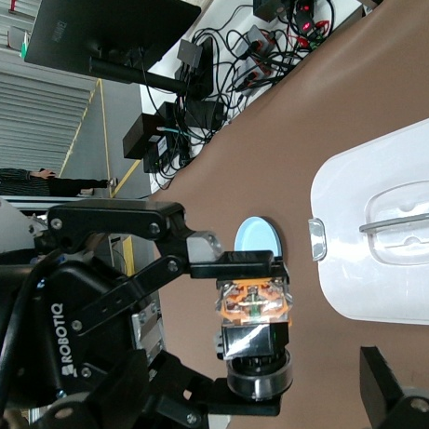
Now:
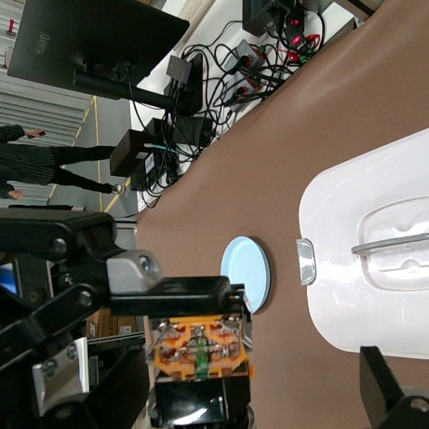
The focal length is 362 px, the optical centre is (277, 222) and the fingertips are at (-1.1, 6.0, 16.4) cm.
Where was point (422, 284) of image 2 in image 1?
[423, 258]
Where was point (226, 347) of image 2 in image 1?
[272, 301]
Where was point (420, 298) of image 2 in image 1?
[420, 271]
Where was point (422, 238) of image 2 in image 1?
[422, 218]
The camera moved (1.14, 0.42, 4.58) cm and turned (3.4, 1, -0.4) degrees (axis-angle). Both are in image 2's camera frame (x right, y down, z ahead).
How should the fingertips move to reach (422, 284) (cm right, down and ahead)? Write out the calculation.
In image 1: (423, 258)
Lens distortion: small
Corrected for the turn = (423, 258) rotated by (-3.4, -1, 0.4) degrees = (416, 281)
Shift in x = 416 - 422 = -6 px, too small to triangulate
Depth by eye ≈ 37.6 cm
Right of the camera = (x - centre x) × depth / focal length = (422 - 277) × 37.6 / 362 = 15.1 cm
Down from the camera = (y - centre y) × depth / focal length = (284 - 222) × 37.6 / 362 = 6.4 cm
From the fingertips = (right, down, depth) - fingertips = (15.1, 6.4, 37.6) - (-1.1, 6.0, 16.4) = (16.2, 0.4, 21.2) cm
Between the fingers? no
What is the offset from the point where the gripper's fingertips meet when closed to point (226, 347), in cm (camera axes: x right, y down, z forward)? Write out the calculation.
In image 1: (272, 301)
Lens distortion: small
Corrected for the turn = (272, 301) rotated by (-3.4, -1, 0.4) degrees = (265, 324)
Shift in x = 265 - 226 = 39 px
Pixels from centre = 265 - 277 = -12 px
Depth = (focal length × move right - pixels from centre × move ahead) / shift = (362 × 1.14 - (-12) × 4.58) / 39 = (412.68 - (-54.96)) / 39 = 467.64 / 39 = 12.0 cm
Right of the camera = (x - centre x) × depth / focal length = (226 - 277) × 12.0 / 362 = -1.7 cm
Down from the camera = (y - centre y) × depth / focal length = (347 - 222) × 12.0 / 362 = 4.1 cm
From the fingertips = (right, down, depth) - fingertips = (-1.7, 4.1, 12.0) - (-1.1, 6.0, 16.4) = (-0.6, -1.9, -4.4) cm
Between the fingers? no
